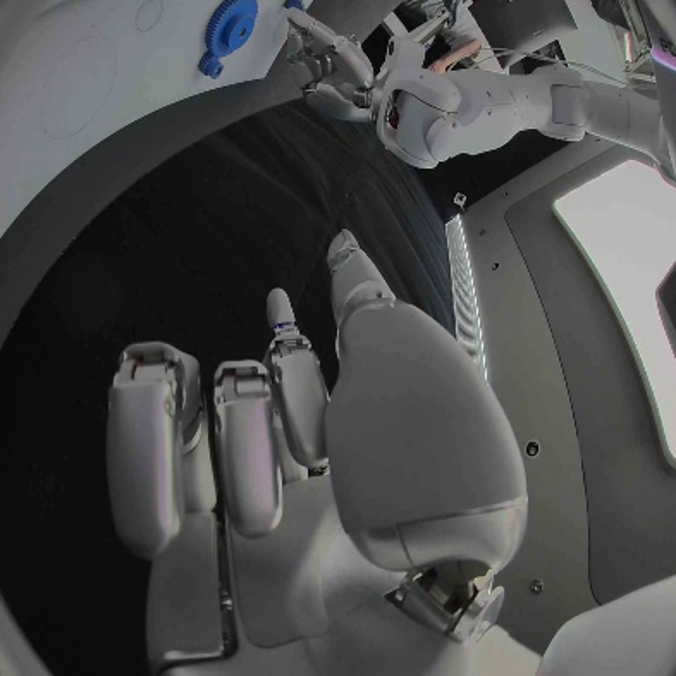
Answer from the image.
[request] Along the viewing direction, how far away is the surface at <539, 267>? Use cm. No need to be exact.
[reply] It's roughly 141 cm from the lens.
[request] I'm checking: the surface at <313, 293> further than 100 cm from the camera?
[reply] nope
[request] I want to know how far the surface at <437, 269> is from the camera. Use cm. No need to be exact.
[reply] 186 cm, roughly.
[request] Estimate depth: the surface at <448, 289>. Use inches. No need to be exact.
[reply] Close to 77 in.
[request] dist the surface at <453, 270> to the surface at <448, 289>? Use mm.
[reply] Around 403 mm.
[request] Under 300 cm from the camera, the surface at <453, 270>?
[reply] yep
